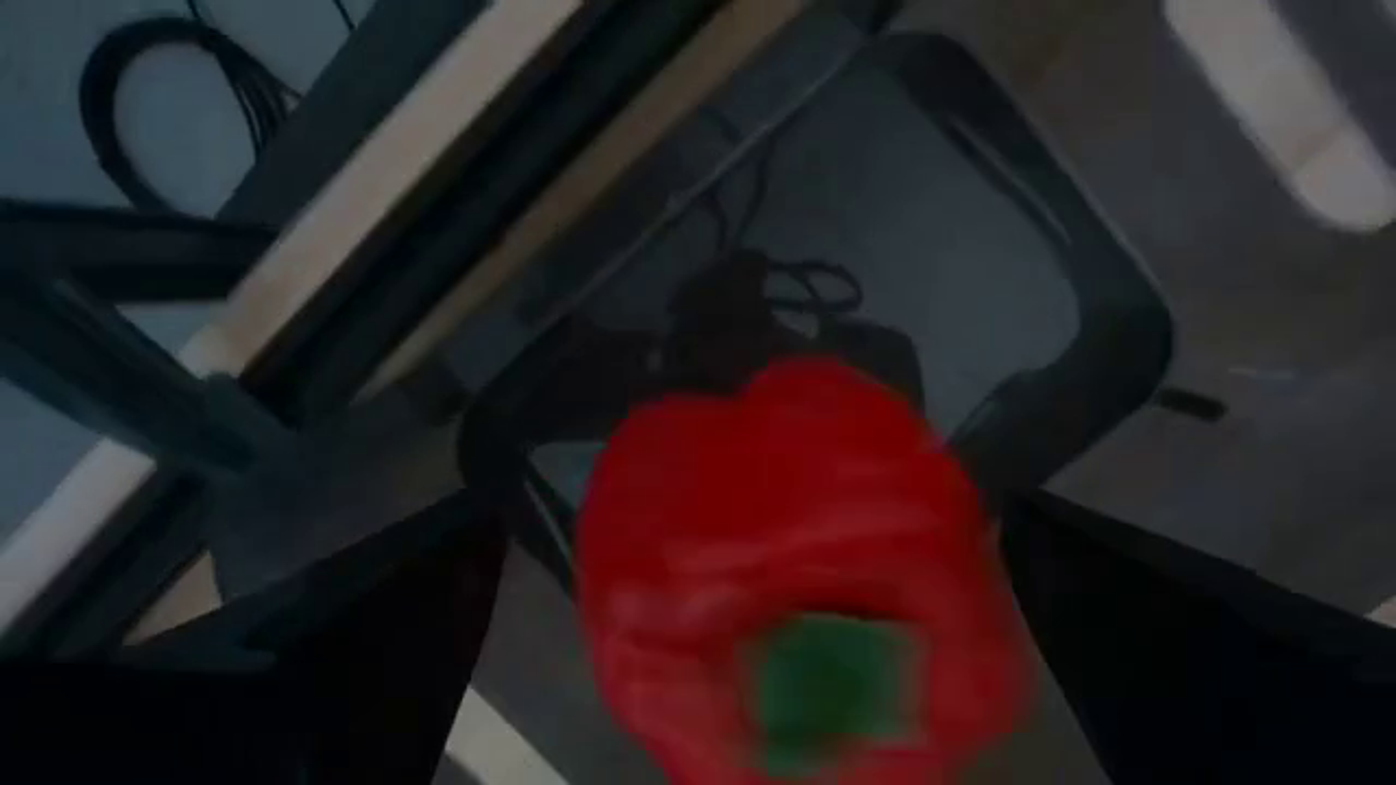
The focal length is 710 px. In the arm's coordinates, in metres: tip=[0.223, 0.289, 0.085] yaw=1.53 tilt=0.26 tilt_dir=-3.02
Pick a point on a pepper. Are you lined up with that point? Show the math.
Pepper: at (801, 622)
Where the gripper would land: (768, 522)
Error right in the picture ≈ 0.004 m
Error up in the picture ≈ -0.011 m
Picture right, in the arm's axes = (cos(yaw), sin(yaw)) = (cos(1.53), sin(1.53)) = (0.041, 0.999)
Picture up, in the arm's axes = (-sin(yaw), cos(yaw)) = (-0.999, 0.041)
Move = error right · picture right + error up · picture up = 0.004 · (0.041, 0.999) + (-0.011) · (-0.999, 0.041) = (0.011, 0.004) m
Target = tip + move = (0.223, 0.289) + (0.011, 0.004) = (0.234, 0.293) m
Length of the move = √(0.011² + 0.004²) = 0.012 m
Lined up (within 0.02 m)? 0.012 < 0.02, so yes
